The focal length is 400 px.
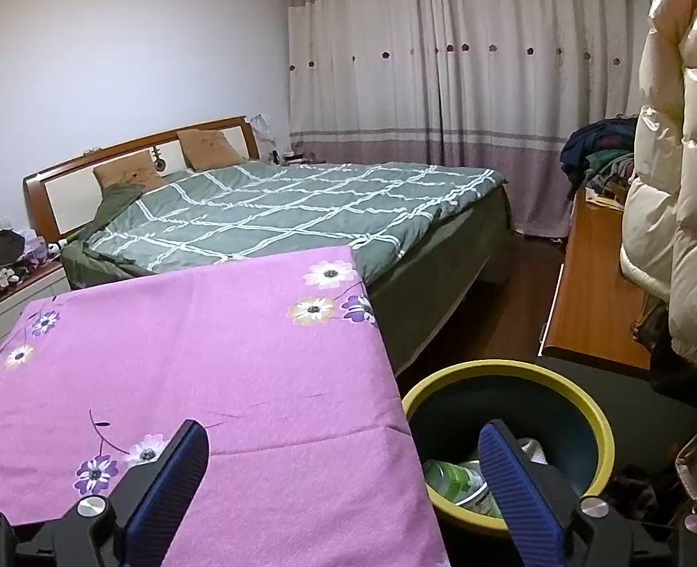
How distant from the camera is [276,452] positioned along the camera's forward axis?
30.1 cm

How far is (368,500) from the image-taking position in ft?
0.828

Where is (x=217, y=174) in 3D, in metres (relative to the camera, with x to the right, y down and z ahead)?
(-0.902, -0.773, 2.597)

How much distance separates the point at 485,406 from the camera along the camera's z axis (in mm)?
461

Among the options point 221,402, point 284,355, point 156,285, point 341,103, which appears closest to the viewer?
point 221,402

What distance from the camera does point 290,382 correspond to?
0.384m

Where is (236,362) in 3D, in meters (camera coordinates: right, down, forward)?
(-0.125, 0.086, 0.423)

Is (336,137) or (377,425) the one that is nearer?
(377,425)

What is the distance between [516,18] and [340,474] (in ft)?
10.464

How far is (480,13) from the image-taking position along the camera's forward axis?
94.78 inches

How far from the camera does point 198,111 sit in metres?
2.817

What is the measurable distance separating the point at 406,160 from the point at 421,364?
2124mm

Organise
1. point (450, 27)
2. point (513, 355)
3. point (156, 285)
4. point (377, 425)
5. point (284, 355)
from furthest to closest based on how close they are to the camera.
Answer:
1. point (450, 27)
2. point (513, 355)
3. point (156, 285)
4. point (284, 355)
5. point (377, 425)

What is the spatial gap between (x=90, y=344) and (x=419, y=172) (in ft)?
6.807

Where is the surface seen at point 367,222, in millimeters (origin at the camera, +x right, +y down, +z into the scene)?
(68, -218, 1405)

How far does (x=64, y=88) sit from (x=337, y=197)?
2.005 m

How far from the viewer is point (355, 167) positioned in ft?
8.512

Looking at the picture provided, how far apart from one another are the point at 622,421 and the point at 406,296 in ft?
2.367

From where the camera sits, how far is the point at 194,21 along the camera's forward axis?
2.536 meters

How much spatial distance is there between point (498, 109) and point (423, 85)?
635mm

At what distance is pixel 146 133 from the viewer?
2.486 meters

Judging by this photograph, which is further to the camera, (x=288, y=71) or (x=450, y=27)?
(x=288, y=71)

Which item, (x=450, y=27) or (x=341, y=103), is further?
(x=341, y=103)
